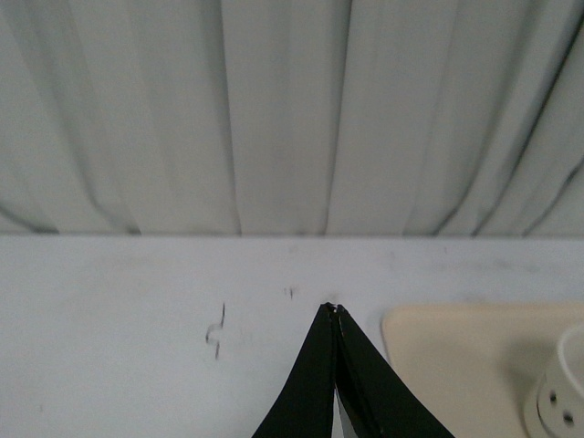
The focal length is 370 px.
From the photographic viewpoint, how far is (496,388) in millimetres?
333

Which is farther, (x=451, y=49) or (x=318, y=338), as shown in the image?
(x=451, y=49)

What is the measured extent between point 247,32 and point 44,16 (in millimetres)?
193

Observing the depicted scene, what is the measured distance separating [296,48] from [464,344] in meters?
0.342

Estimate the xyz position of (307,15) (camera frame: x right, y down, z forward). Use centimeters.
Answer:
(1.4, -19.0, 32.9)

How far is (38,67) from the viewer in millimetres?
359

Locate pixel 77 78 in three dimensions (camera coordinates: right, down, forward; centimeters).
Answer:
(-22.2, -15.2, 37.4)

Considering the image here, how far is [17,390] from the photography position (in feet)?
1.079

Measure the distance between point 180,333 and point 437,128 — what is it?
14.32 inches

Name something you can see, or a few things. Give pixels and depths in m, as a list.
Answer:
- mug (559,391): 0.259 m
- plate (455,350): 0.369 m

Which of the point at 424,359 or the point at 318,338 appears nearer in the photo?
the point at 318,338

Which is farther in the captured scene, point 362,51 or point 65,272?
point 65,272

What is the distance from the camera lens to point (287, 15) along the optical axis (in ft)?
1.077

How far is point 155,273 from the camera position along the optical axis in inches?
18.23

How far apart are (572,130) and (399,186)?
0.196 m

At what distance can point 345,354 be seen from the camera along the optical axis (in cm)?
7.8

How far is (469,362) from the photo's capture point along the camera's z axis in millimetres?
356

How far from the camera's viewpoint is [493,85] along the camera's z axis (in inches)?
15.17
